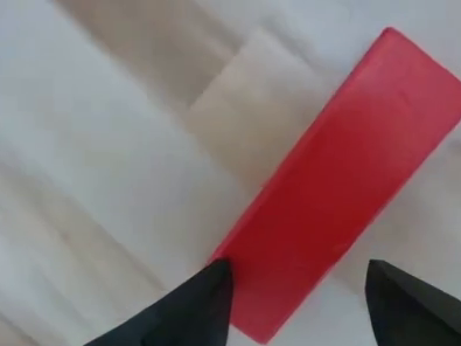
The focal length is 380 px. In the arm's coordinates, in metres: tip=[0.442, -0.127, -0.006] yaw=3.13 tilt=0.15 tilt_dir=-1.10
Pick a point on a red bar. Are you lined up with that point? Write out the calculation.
Red bar: pixel (340, 232)
Spot straight below the gripper: (301, 278)
Gap right in the image ≈ 0.010 m
Gap up in the image ≈ 0.016 m
Image right, in the arm's axes = (cos(yaw), sin(yaw)) = (cos(3.13), sin(3.13)) = (-1.000, 0.012)
Image up, in the arm's axes = (-sin(yaw), cos(yaw)) = (-0.012, -1.000)
Move = gap right × image right + gap up × image up = 0.010 × (-1.000, 0.012) + 0.016 × (-0.012, -1.000) = (-0.010, -0.016) m
Target = tip + move = (0.442, -0.127) + (-0.010, -0.016) = (0.432, -0.143) m
Length of the move = √((-0.010)² + (-0.016)²) = 0.019 m
Lined up (within 0.02 m)? 0.019 < 0.02, so yes
